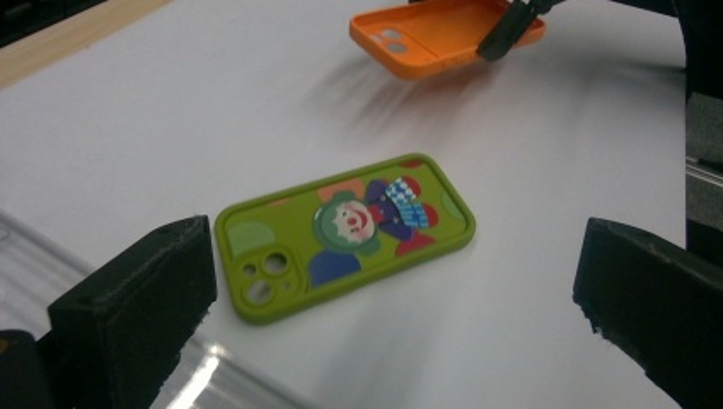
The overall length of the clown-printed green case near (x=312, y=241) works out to 0.149 m.
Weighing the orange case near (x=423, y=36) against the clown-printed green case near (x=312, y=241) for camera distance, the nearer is the clown-printed green case.
